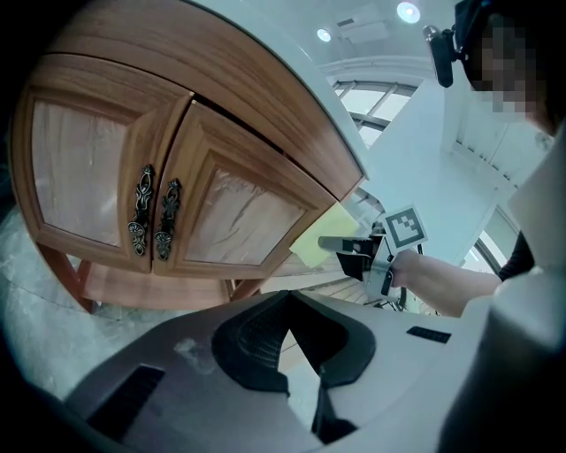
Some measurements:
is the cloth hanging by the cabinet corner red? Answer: No, it's pale yellow.
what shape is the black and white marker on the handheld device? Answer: It's square.
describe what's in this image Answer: A fisheye wrist view of a wooden two-door cabinet with a yellow cloth at its corner, and a person holding a gripper device with a square marker on it.
depth of pixel (344, 231)
Answer in centimeters. Tell me briefly. Answer: The image puts pixel (344, 231) at a depth of 26.5 cm.
Give the depth of pixel (345, 289) relative to the camera. Answer in centimeters. Tell me briefly. Answer: The camera sees pixel (345, 289) at a depth of 127.2 cm.
